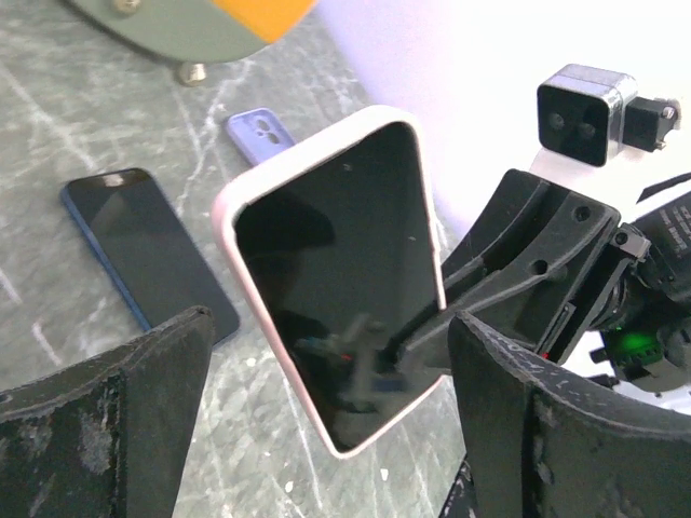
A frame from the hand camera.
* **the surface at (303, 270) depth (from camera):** 0.151 m
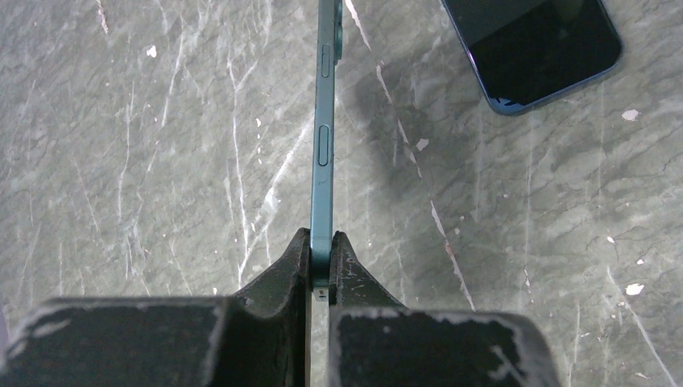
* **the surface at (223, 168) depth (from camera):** 0.286 m
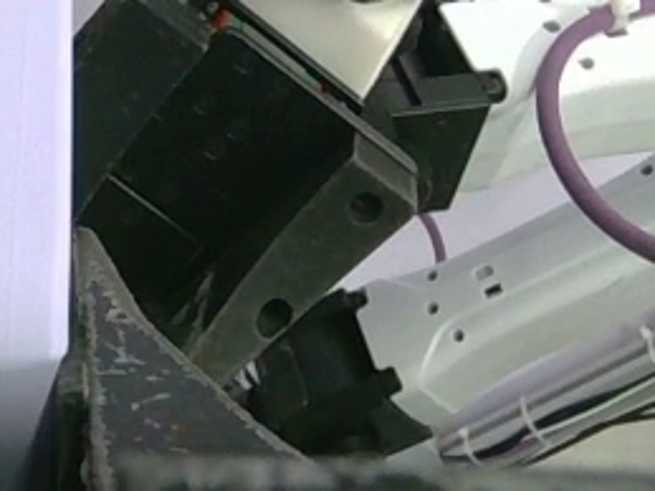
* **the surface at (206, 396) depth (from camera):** 0.091 m
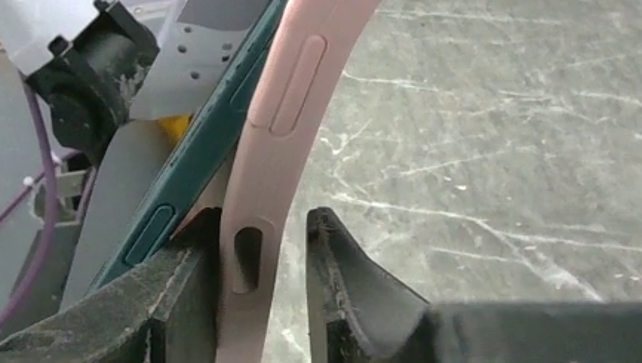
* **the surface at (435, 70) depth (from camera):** 0.555 m
